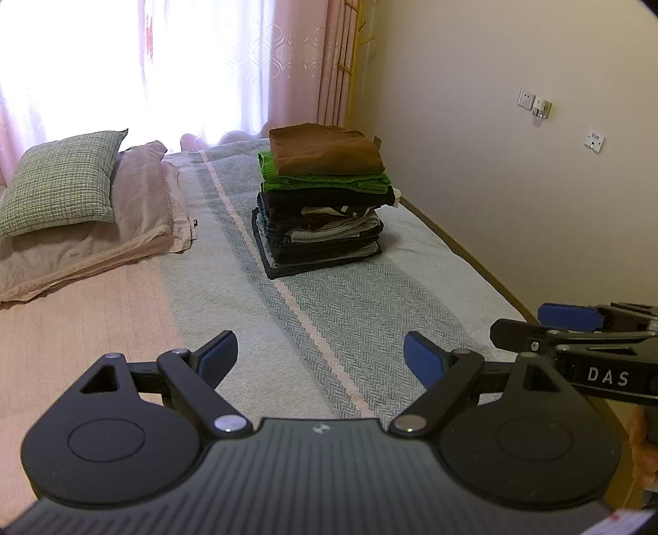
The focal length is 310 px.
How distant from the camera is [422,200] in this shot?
1942mm

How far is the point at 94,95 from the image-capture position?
1.120 meters

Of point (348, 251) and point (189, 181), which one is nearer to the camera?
point (348, 251)

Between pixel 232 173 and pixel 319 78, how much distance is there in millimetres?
1149

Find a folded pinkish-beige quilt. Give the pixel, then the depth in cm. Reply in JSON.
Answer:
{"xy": [123, 231], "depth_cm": 69.1}

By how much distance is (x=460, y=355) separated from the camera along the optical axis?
0.299 feet

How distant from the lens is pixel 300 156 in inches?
24.48

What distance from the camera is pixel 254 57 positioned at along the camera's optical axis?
4.936ft

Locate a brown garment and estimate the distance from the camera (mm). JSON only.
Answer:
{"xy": [325, 149], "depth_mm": 633}

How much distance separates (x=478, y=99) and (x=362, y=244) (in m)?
1.234

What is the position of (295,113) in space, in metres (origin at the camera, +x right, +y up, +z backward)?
(-0.211, 1.004, -1.864)

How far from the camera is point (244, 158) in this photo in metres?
1.183

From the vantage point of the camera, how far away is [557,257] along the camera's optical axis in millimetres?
1190

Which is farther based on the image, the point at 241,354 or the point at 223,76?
the point at 223,76

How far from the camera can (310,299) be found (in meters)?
0.709

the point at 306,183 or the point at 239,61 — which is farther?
the point at 239,61

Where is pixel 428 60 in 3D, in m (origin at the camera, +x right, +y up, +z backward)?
(0.633, 1.242, -1.482)

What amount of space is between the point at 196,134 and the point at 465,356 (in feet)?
6.442

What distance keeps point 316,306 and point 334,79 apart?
68.73 inches

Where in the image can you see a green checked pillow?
(62,181)
